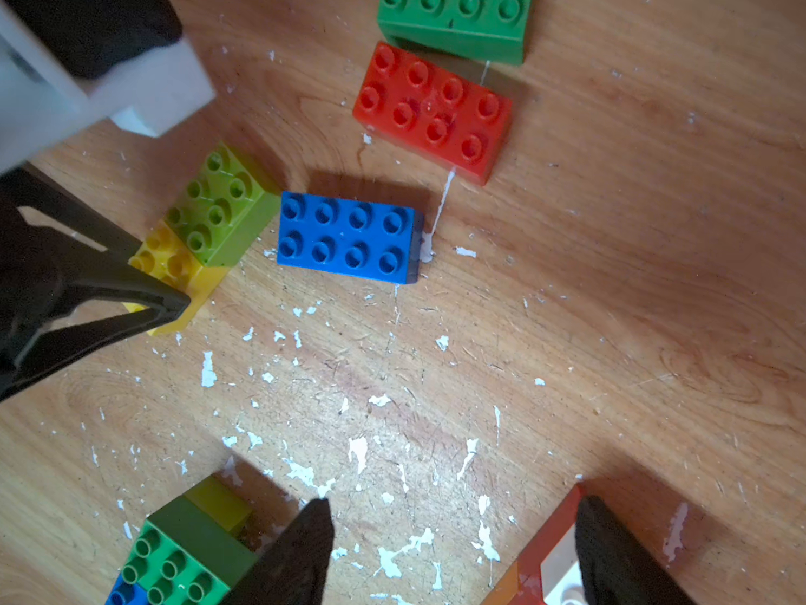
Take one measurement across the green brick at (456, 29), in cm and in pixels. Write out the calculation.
Physical size ≈ 6.5 cm
Edge pixels: (380, 29), (525, 29)
Size in the image = 525 - 380 = 145 px
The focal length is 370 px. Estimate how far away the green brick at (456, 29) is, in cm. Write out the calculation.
Distance = focal length · physical size / size in the image = 370 · 6.5 / 145 = 16.6 cm
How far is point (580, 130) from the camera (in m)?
0.167
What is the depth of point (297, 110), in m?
0.189
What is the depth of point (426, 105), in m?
0.158
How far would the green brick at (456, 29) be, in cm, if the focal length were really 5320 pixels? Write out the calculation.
Distance = focal length · physical size / size in the image = 5320 · 6.5 / 145 = 238.5 cm
